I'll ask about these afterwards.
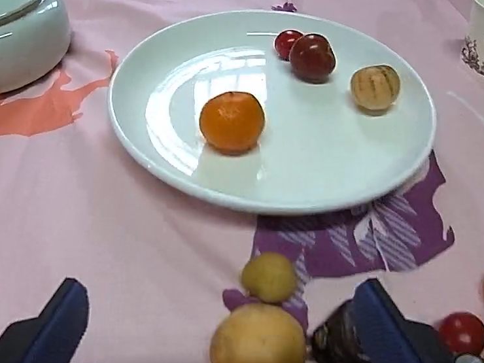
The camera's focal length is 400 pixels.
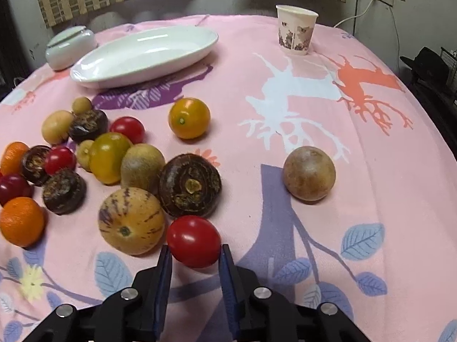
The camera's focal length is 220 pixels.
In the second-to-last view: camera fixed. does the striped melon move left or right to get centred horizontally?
left
